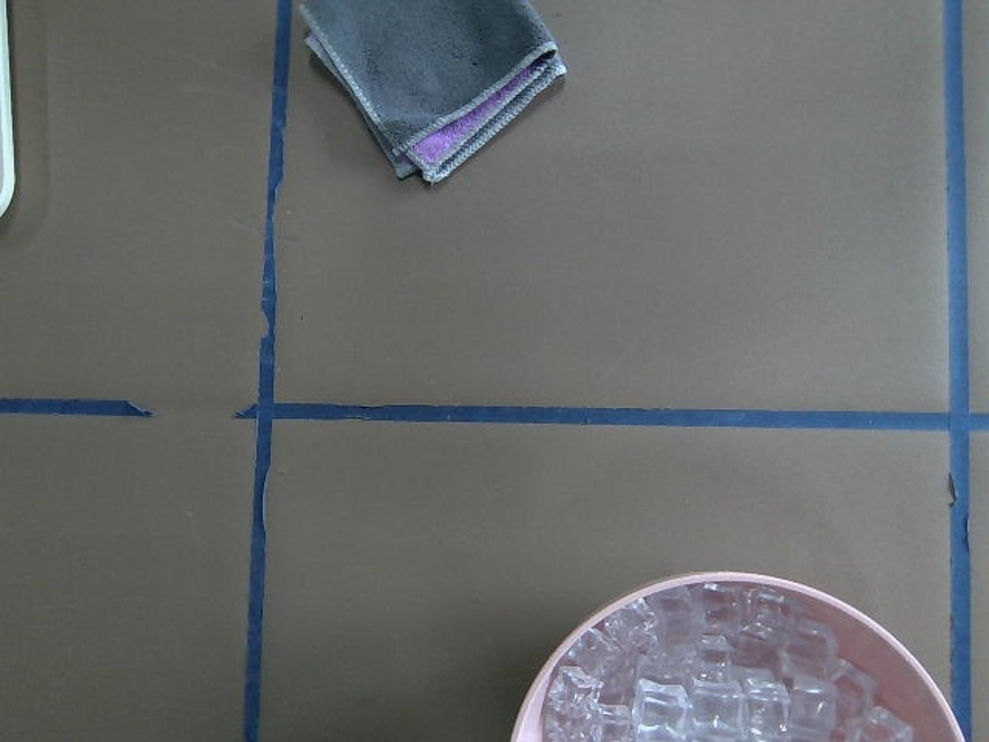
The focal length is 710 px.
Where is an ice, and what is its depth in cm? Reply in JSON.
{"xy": [660, 711], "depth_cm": 35.4}
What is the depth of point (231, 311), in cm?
44.7
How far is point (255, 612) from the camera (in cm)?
43.4
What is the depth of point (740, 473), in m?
0.41
